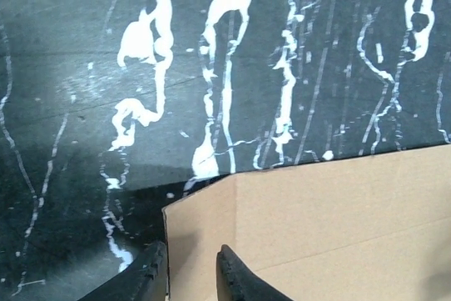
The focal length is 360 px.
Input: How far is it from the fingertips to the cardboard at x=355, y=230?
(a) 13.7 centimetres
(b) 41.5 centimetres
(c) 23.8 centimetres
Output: a
